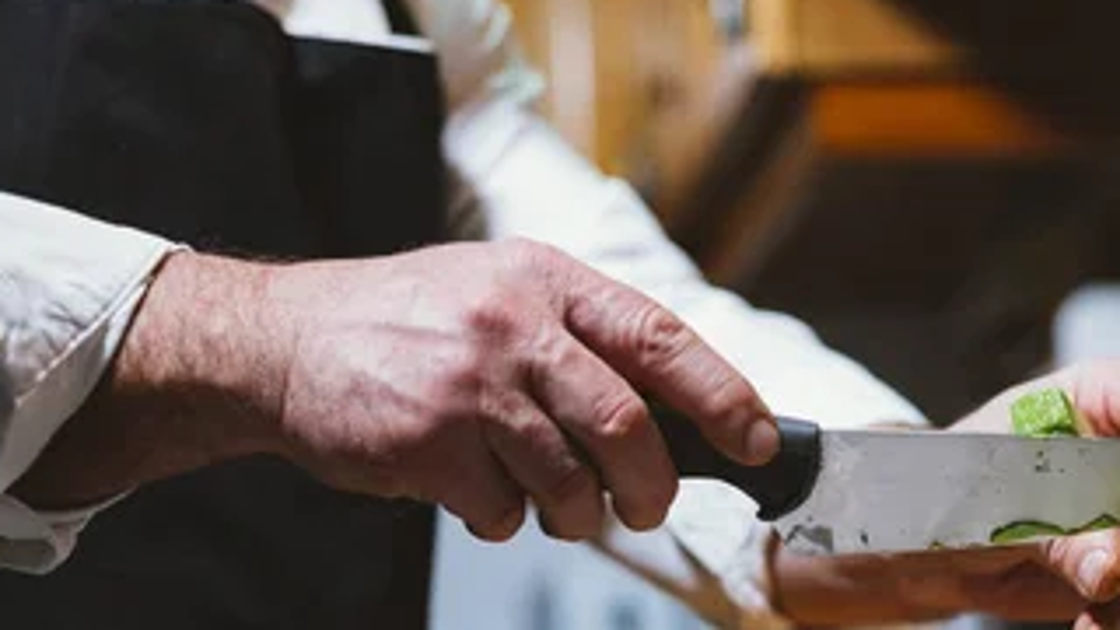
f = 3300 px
Ranking point (54, 92) and point (519, 341) by depth, the farther comes out as point (54, 92).
Of point (169, 22) and point (57, 463), the one farther from the camera is point (169, 22).
The chef knife located at (957, 484) lies at roughly four feet from the camera.
The distance between the lens and the shirt cuff located at (36, 341) is four feet.
